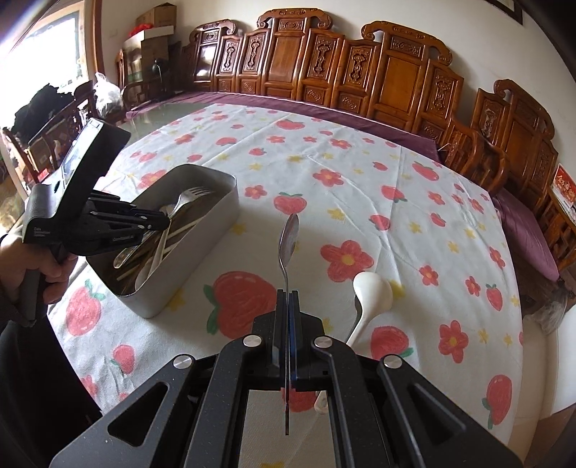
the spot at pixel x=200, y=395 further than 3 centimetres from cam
yes

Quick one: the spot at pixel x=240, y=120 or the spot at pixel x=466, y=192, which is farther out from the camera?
the spot at pixel x=240, y=120

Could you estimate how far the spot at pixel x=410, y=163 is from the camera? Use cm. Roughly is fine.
about 48 centimetres

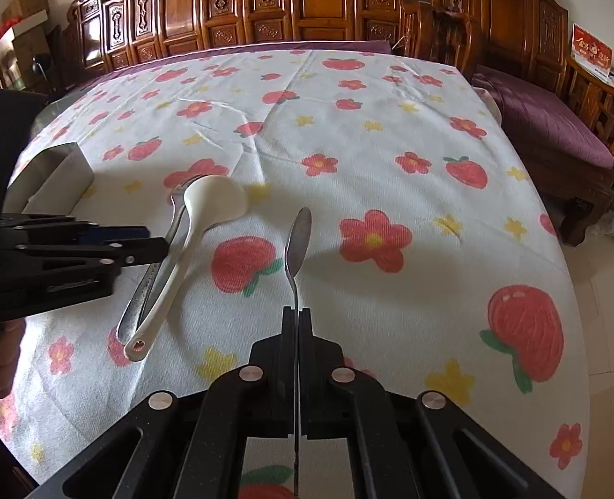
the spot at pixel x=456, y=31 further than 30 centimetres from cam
yes

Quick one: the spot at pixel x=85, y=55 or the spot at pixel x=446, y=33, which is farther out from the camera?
the spot at pixel x=85, y=55

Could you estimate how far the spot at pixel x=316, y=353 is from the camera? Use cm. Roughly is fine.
about 9 centimetres

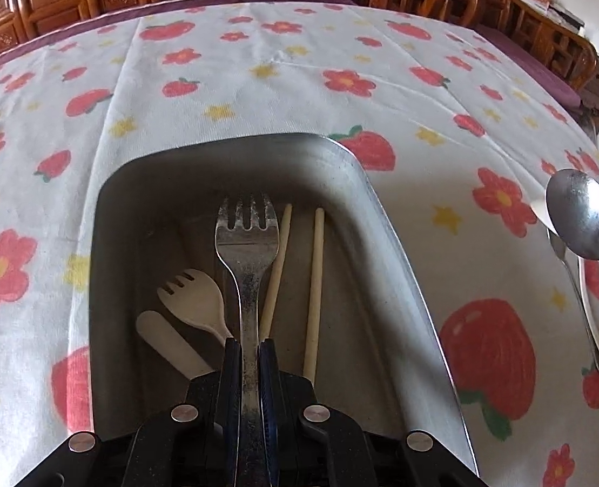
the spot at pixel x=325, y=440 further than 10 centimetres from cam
no

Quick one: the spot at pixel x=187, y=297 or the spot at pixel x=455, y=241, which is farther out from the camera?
the spot at pixel x=455, y=241

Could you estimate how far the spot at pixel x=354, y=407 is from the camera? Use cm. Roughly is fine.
about 14 centimetres

